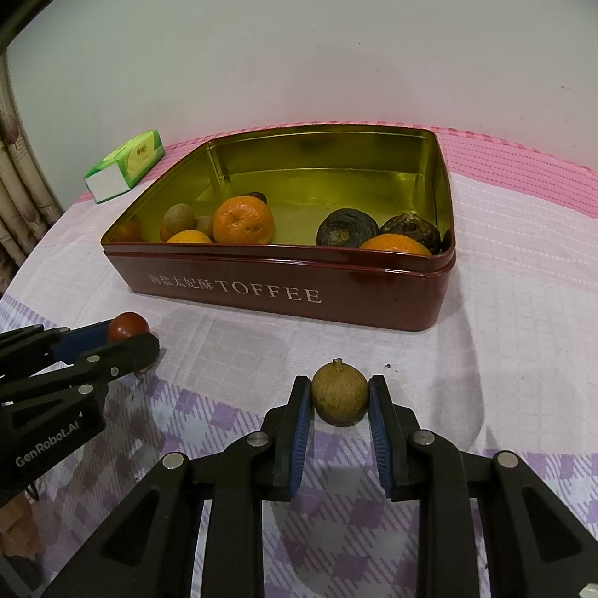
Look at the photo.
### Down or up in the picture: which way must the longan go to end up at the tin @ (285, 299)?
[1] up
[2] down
1

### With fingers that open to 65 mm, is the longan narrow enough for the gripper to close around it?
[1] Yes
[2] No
1

